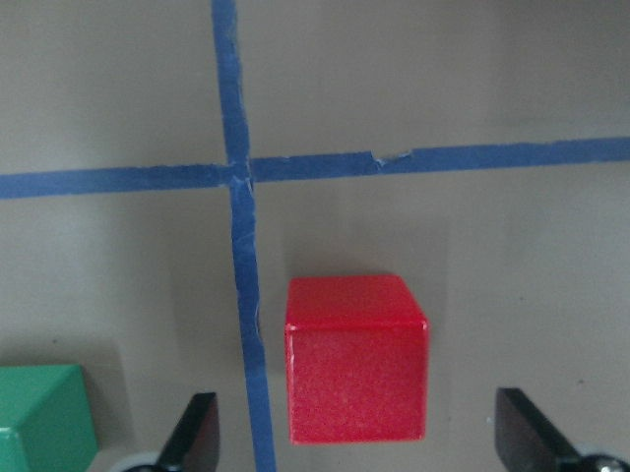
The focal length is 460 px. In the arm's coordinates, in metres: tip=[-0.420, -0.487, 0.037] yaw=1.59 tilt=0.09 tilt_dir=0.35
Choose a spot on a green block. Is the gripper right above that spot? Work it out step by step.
Green block: pixel (46, 430)
Going straight down, the gripper lands at: (353, 401)
Error right in the picture ~ -0.117 m
Error up in the picture ~ -0.019 m
Picture right, in the arm's axes = (cos(yaw), sin(yaw)) = (cos(1.59), sin(1.59)) = (-0.019, 1.000)
Picture up, in the arm's axes = (-sin(yaw), cos(yaw)) = (-1.000, -0.019)
Move = error right * picture right + error up * picture up = -0.117 * (-0.019, 1.000) + (-0.019) * (-1.000, -0.019) = (0.021, -0.117) m
New position = tip + move = (-0.420, -0.487) + (0.021, -0.117) = (-0.399, -0.604) m
Distance to move = sqrt(0.021**2 + (-0.117)**2) = 0.119 m
Lined up (within 0.02 m)? 0.119 >= 0.02, so no
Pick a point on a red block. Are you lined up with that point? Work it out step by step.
Red block: pixel (355, 329)
Going straight down, the gripper lands at: (353, 401)
Error right in the picture ~ 0.002 m
Error up in the picture ~ 0.027 m
Picture right, in the arm's axes = (cos(yaw), sin(yaw)) = (cos(1.59), sin(1.59)) = (-0.019, 1.000)
Picture up, in the arm's axes = (-sin(yaw), cos(yaw)) = (-1.000, -0.019)
Move = error right * picture right + error up * picture up = 0.002 * (-0.019, 1.000) + 0.027 * (-1.000, -0.019) = (-0.027, 0.001) m
New position = tip + move = (-0.420, -0.487) + (-0.027, 0.001) = (-0.447, -0.486) m
Distance to move = sqrt((-0.027)**2 + 0.001**2) = 0.027 m
Lined up (within 0.02 m)? 0.027 >= 0.02, so no
